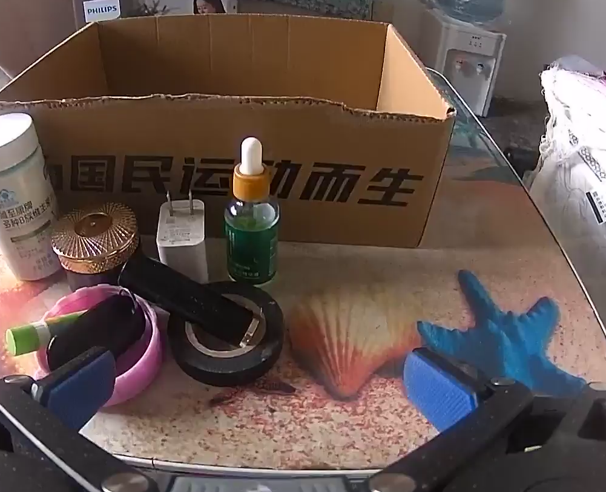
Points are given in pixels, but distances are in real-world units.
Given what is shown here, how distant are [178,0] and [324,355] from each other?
108.6 cm

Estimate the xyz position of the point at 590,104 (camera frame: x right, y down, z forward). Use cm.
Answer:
(38.7, -18.5, 49.4)

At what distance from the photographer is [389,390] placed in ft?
0.82

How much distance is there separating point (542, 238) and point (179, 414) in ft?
1.08

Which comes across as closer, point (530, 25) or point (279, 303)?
point (279, 303)

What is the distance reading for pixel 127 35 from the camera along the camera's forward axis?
16.75 inches

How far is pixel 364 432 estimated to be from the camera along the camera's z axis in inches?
9.03

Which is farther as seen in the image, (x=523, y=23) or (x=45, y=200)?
(x=523, y=23)

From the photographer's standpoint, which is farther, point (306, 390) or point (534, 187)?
point (534, 187)

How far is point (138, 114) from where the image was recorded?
25.9 cm

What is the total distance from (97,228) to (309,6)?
1696 mm

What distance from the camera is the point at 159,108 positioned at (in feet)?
0.84

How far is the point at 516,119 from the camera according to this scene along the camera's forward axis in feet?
5.68

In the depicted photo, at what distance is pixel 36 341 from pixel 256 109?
0.600 ft

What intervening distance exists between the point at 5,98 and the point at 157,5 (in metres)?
0.93

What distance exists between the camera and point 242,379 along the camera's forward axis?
24.1 cm

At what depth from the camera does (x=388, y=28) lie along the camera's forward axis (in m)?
0.42

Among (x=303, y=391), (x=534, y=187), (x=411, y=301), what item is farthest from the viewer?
(x=534, y=187)

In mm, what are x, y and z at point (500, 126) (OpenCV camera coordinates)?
(799, -472, 1658)

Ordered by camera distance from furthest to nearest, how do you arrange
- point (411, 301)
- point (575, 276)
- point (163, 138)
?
point (575, 276) > point (411, 301) > point (163, 138)

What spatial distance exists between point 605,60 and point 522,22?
20.10 inches

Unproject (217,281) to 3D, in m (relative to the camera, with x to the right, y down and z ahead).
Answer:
(-0.058, 0.024, 0.304)

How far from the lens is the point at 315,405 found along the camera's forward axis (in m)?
0.24
